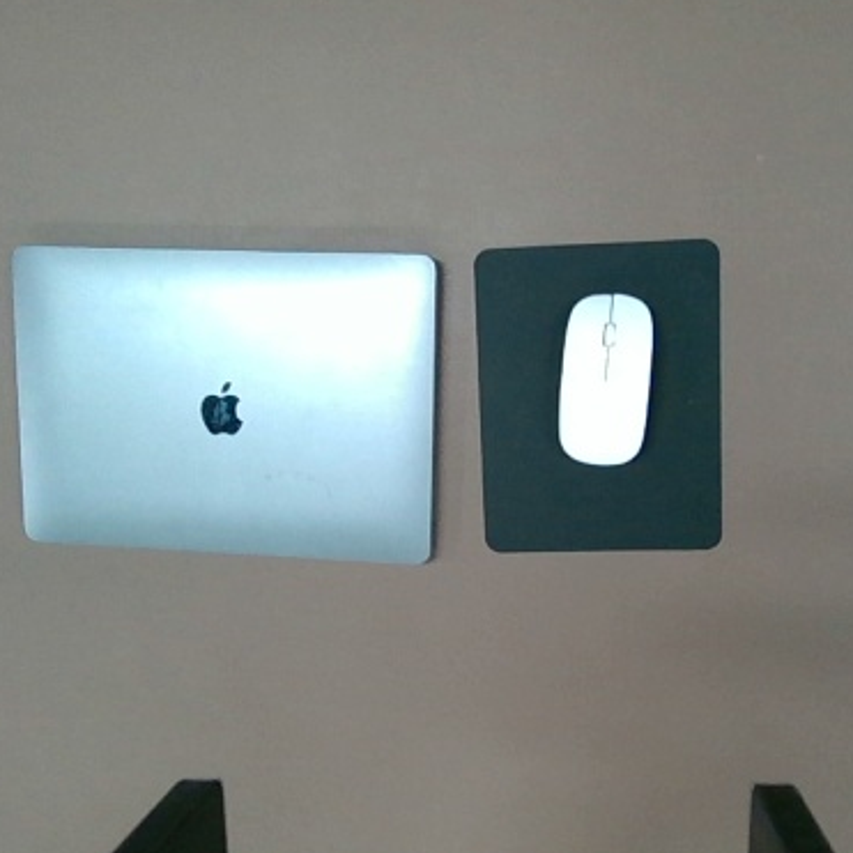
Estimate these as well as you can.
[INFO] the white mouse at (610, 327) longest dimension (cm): 11.3
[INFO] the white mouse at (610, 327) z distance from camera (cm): 58.7
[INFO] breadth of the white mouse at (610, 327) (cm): 5.9
